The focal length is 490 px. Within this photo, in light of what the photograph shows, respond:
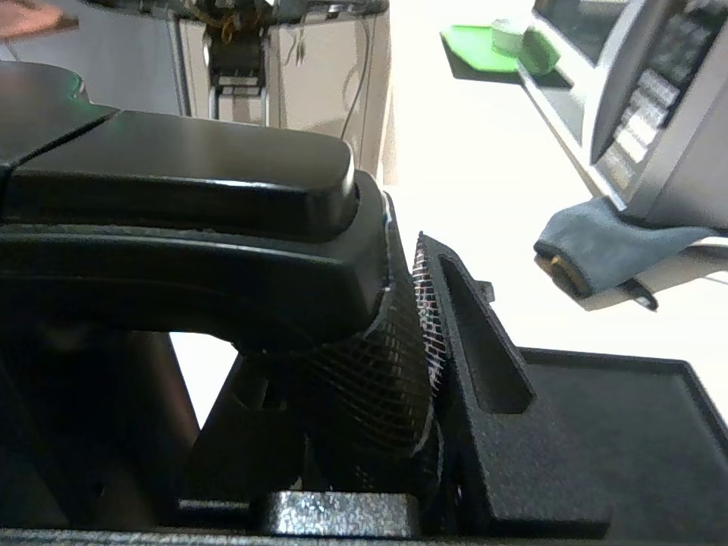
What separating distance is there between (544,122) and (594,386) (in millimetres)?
502

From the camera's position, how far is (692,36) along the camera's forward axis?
46.1 centimetres

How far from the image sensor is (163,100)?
1.520 m

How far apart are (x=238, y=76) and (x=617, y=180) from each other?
941mm

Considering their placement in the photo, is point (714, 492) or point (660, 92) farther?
point (660, 92)

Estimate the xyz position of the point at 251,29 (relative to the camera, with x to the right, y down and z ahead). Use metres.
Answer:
(-0.265, -0.569, 1.129)

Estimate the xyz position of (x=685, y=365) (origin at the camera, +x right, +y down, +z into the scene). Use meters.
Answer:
(0.262, 0.076, 0.418)

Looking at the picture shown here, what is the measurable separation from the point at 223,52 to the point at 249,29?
86 mm

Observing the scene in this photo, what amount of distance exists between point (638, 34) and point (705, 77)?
99 millimetres

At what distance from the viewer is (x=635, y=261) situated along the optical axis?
0.488m

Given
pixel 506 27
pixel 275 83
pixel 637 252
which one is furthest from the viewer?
pixel 275 83

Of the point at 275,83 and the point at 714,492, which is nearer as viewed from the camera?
the point at 714,492

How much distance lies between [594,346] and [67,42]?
145.7 centimetres

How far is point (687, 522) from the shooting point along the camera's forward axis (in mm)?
330

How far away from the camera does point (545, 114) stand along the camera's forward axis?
79.2 centimetres

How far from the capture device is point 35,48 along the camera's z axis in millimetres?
1229

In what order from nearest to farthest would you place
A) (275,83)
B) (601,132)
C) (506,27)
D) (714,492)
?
(714,492), (601,132), (506,27), (275,83)

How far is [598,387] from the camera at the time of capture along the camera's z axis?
1.324ft

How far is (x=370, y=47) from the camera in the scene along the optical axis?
131.4 cm

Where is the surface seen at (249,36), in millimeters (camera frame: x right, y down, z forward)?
(-270, -557, 1137)

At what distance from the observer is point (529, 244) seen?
1.801 feet

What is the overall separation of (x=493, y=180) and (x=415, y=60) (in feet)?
1.314

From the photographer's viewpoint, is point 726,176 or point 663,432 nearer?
point 663,432
